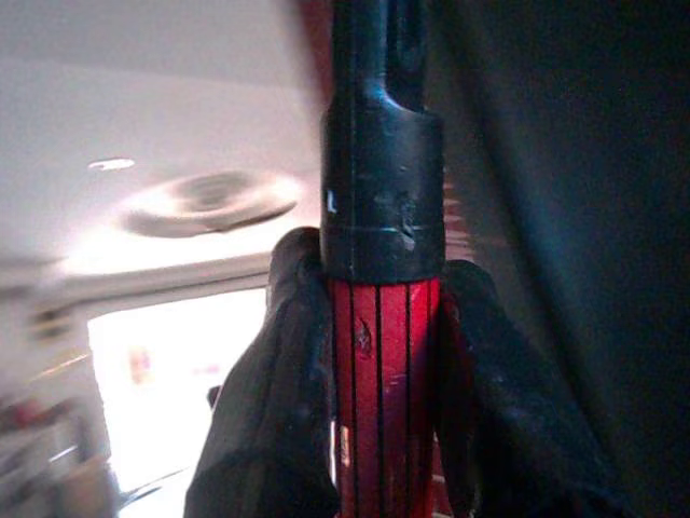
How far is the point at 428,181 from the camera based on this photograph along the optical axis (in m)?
0.072

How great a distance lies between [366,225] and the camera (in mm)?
70

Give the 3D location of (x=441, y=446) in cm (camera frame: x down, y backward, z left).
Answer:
(3.3, -7.8, -1.6)

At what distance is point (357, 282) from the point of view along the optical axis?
0.238 ft

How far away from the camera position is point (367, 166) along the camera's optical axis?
6.9cm

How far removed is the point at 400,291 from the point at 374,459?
0.031m

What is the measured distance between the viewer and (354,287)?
2.89 inches

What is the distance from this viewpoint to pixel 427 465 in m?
0.082

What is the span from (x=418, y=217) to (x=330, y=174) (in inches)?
0.64

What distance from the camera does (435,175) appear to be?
0.239 feet

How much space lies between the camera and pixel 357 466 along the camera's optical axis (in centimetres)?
7.9

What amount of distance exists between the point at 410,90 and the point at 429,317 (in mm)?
37

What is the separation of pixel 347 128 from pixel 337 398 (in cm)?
4.6

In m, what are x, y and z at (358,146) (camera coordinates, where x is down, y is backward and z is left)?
(-0.017, -0.069, -0.002)

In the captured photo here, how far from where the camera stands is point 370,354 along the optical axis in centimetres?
7.4

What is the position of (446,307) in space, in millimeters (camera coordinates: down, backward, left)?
(8, -76, -17)
